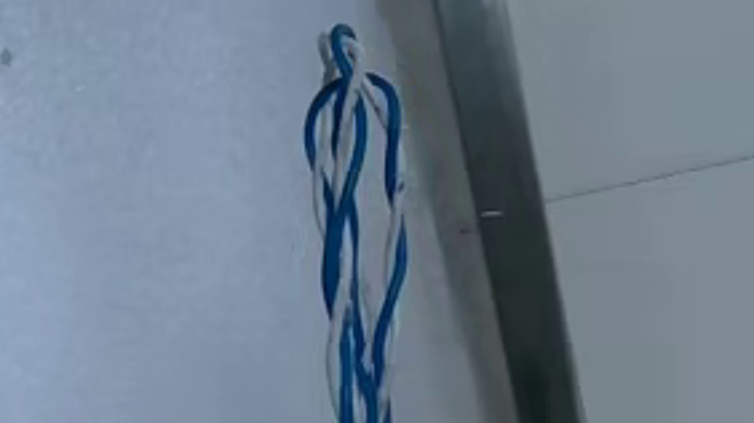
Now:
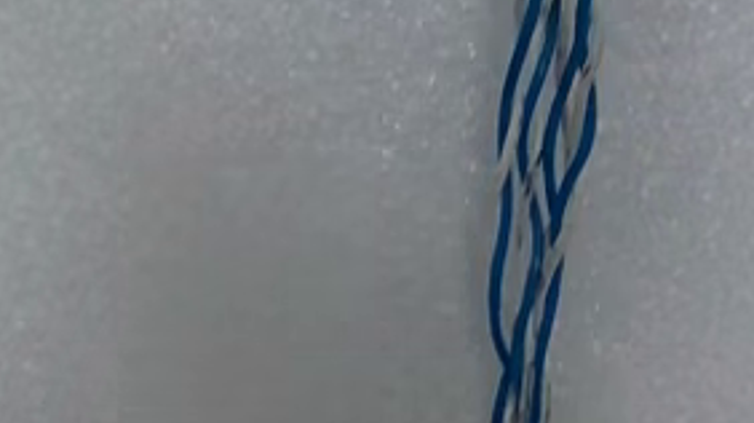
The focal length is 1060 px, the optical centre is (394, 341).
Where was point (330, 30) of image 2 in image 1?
[5, 278]
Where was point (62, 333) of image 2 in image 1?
out of view
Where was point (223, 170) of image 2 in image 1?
out of view
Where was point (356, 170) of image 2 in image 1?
[25, 347]
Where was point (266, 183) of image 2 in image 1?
out of view
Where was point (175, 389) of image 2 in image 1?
out of view
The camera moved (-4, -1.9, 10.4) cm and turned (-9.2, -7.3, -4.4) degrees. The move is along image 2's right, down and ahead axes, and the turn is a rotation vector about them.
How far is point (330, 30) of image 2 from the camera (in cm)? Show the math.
In image 1: (5, 278)
Lens distortion: small
Without the rotation = (5, 278) rotated by (9.2, 7.3, 4.4) degrees = (157, 85)
Parallax in x = 157 - 330 = -173 px
Pixels from centre = 157 - 394 = -237 px
Depth = (focal length × move right - pixels from centre × move ahead) / parallax = (1060 × (-4) - (-237) × 10.4) / (-173) = (-4240 - (-2464.8)) / (-173) = -1775.2 / (-173) = 10.3 cm
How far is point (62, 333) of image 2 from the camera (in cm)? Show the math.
In image 1: out of view, so can't triangulate
Estimated depth ≈ 11.3 cm
